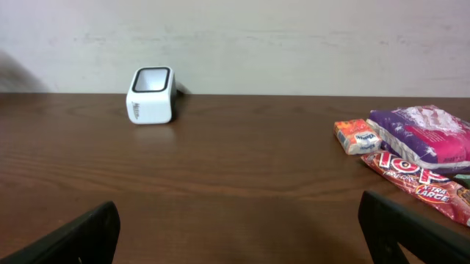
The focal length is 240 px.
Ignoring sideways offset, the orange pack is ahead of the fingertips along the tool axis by 27 cm.
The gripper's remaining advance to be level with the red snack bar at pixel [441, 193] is 17 cm.
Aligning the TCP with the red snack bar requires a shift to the right.
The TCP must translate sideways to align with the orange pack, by 20 cm to the right.
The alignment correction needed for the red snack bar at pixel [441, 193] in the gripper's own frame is 26 cm to the right and 12 cm down.
